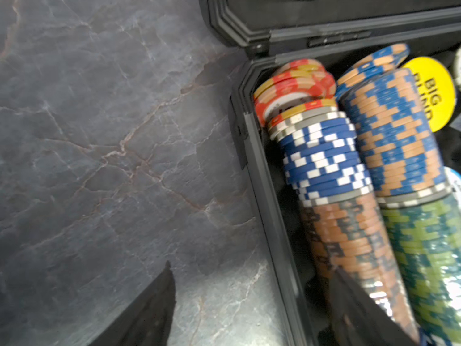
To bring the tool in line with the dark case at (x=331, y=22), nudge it right.
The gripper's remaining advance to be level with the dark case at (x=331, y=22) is 3.1 inches.
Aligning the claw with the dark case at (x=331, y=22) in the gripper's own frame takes 1.9 inches right and 4.0 inches up.
